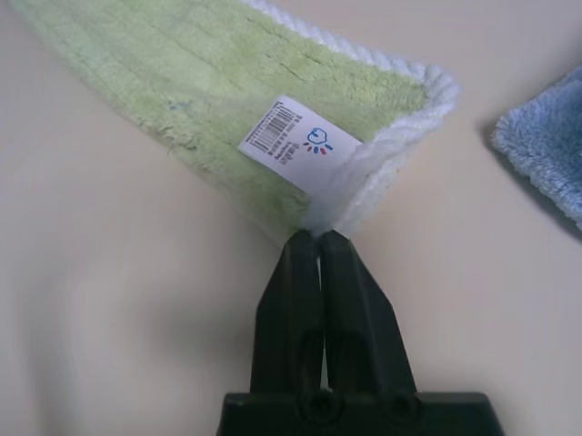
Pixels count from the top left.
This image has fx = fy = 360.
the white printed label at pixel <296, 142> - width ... 3.2 cm
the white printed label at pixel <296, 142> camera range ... 14.9 cm
